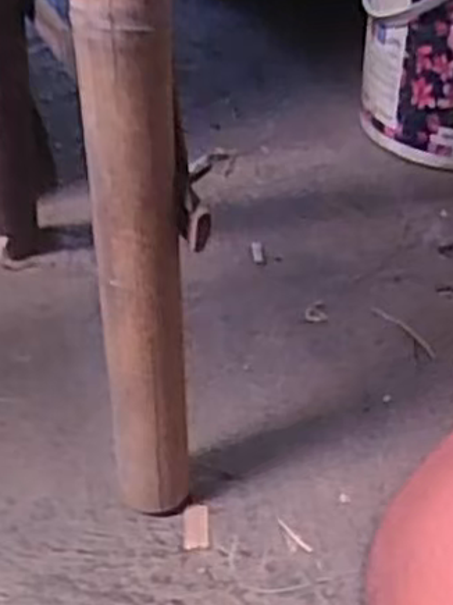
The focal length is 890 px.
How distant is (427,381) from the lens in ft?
3.046

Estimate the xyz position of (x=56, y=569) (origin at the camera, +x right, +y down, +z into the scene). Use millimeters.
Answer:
(-139, 217, 718)

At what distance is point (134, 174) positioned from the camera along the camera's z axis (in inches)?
23.60

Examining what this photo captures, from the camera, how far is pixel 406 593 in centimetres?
23.8

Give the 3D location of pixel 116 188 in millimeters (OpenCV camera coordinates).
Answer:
(-70, -72, 611)

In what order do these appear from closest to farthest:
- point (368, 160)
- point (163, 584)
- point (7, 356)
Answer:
1. point (163, 584)
2. point (7, 356)
3. point (368, 160)

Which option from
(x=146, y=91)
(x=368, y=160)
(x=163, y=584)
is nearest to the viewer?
(x=146, y=91)

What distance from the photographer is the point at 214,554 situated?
73.6 cm

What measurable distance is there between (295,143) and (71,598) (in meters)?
0.826

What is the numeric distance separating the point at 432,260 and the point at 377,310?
16.8 centimetres

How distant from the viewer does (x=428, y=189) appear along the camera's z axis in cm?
127.6

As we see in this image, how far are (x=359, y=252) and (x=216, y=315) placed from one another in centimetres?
23.8

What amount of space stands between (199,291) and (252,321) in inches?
2.95

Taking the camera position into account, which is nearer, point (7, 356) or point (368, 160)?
point (7, 356)

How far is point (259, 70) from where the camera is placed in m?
1.529

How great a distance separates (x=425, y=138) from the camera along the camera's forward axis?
129.8 centimetres

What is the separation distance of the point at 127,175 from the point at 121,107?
4.5cm

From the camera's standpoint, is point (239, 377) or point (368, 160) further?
point (368, 160)

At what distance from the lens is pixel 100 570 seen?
72.0 cm

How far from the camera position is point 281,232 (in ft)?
3.792

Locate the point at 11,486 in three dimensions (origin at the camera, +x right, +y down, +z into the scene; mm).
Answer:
(-188, 162, 791)

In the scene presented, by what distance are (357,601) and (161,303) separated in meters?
0.285
